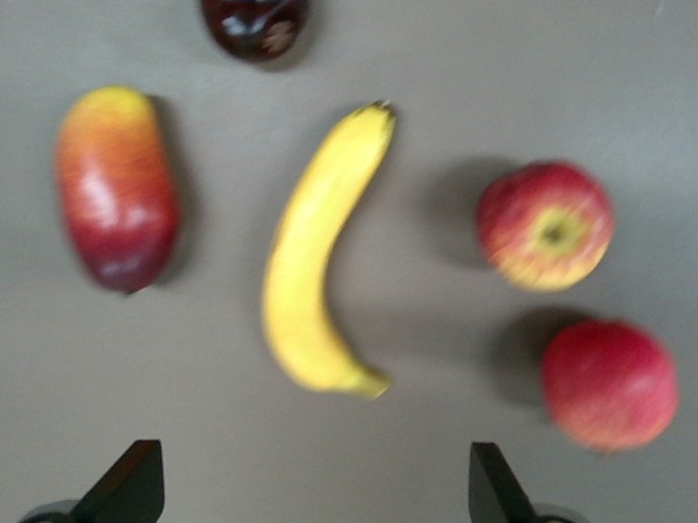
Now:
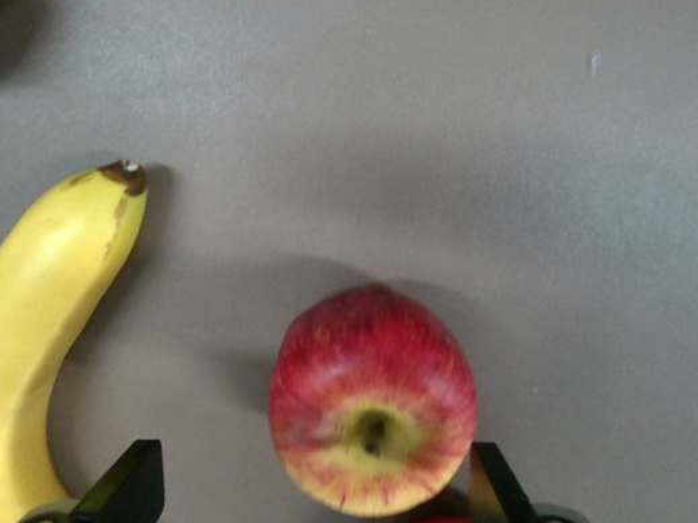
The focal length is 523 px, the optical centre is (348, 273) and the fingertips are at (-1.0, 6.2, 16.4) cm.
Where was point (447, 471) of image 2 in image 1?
[597, 253]
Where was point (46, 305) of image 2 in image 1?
[345, 187]
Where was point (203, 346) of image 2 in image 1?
[422, 218]
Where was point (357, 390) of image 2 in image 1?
[545, 204]
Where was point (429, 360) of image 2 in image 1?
[583, 186]
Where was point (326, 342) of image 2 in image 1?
[522, 182]
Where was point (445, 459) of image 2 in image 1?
[595, 246]
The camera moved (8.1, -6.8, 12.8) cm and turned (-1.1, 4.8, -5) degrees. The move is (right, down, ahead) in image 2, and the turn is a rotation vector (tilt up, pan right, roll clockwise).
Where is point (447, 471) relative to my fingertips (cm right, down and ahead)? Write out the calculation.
Match in image 1: (597, 253)
Lens distortion: small
Corrected for the turn = (597, 253) rotated by (1.1, -4.8, 5) degrees = (547, 263)
Disparity in y = 263 − 471 = -208 px
Pixels from centre = 263 − 273 = -10 px
Depth = (focal length × move down − pixels from centre × move ahead) / disparity = (523 × (-6.8) − (-10) × 12.8) / (-208) = (-3556.4 − (-128)) / (-208) = -3428.4 / (-208) = 16.5 cm
Right of the camera = (x − centre x) × depth / focal length = (447 − 348) × 16.5 / 523 = 3.1 cm
Down from the camera = (y − centre y) × depth / focal length = (471 − 273) × 16.5 / 523 = 6.2 cm
Offset = (right, down, depth) − fingertips = (3.1, 6.2, 16.5) − (-1.0, 6.2, 16.4) = (4.1, 0.0, 0.1) cm
Between the fingers? maybe
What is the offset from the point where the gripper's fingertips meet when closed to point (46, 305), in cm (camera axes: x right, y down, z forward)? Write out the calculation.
Match in image 1: (345, 187)
Lens distortion: small
Corrected for the turn = (345, 187) rotated by (1.1, -4.8, 5) degrees = (309, 174)
Disparity in x = 309 − 46 = 263 px
Pixels from centre = 309 − 348 = -39 px
Depth = (focal length × move right − pixels from centre × move ahead) / disparity = (523 × 8.1 − (-39) × 12.8) / 263 = (4236.3 − (-499.2)) / 263 = 4735.5 / 263 = 18.0 cm
Right of the camera = (x − centre x) × depth / focal length = (46 − 348) × 18.0 / 523 = -10.4 cm
Down from the camera = (y − centre y) × depth / focal length = (305 − 273) × 18.0 / 523 = 1.1 cm
Offset = (right, down, depth) − fingertips = (-10.4, 1.1, 18.0) − (-1.0, 6.2, 16.4) = (-9.4, -5.1, 1.6) cm
Between the fingers? no
